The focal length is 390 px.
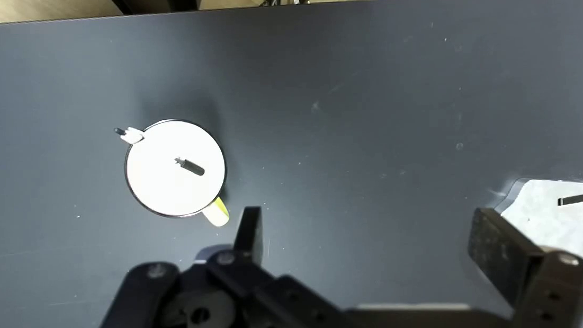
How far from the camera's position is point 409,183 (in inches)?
20.47

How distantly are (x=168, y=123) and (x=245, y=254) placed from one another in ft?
0.912

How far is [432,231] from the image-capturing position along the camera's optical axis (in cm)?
53.4

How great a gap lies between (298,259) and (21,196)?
328 millimetres

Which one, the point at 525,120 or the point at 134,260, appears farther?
the point at 525,120

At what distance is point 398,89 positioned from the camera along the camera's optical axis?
503 millimetres

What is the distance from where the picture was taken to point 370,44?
491mm

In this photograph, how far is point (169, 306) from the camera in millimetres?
97

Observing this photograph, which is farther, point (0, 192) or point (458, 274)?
point (458, 274)

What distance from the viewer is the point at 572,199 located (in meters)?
0.541

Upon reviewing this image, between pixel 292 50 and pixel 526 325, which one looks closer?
pixel 526 325

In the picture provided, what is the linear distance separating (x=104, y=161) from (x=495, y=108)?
507 mm

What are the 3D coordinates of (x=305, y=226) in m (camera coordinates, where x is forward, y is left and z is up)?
(0.500, -0.018, -0.081)

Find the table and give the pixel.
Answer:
(351, 115)

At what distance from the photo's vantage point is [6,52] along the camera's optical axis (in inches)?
16.33

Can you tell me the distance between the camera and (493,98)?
1.740 feet

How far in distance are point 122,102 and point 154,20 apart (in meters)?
0.097

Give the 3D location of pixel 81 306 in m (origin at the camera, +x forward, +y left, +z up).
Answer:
(0.458, 0.249, -0.168)
